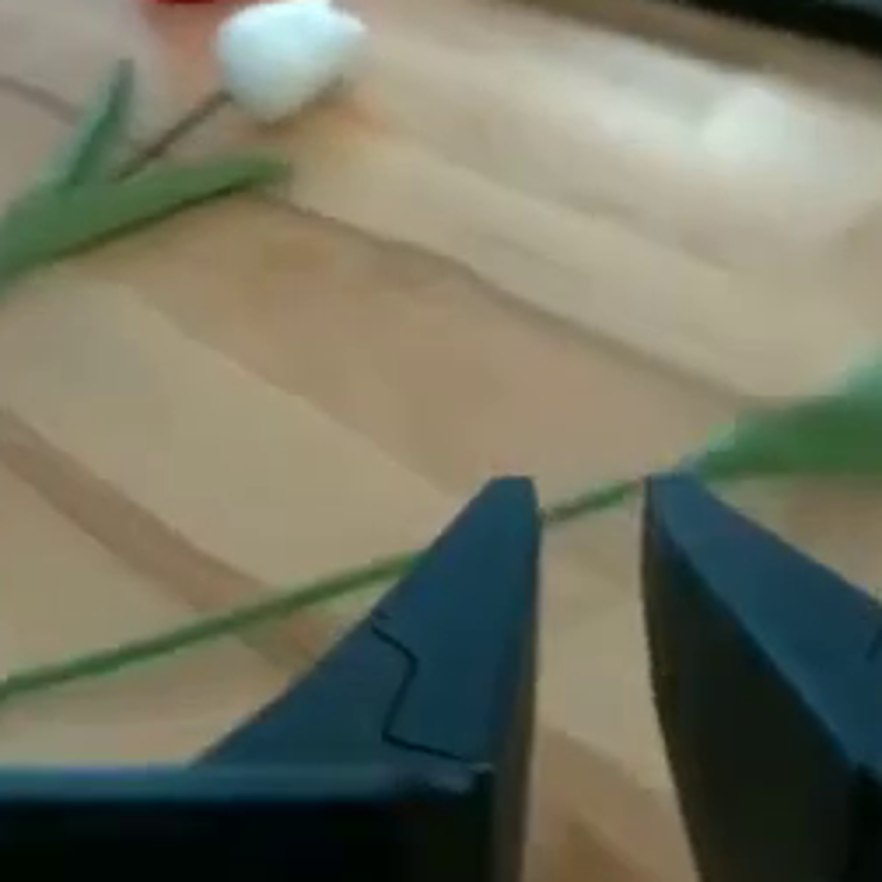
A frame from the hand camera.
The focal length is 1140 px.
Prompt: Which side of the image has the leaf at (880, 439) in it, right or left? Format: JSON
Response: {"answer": "right"}

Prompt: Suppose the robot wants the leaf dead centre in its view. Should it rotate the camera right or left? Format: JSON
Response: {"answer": "right"}

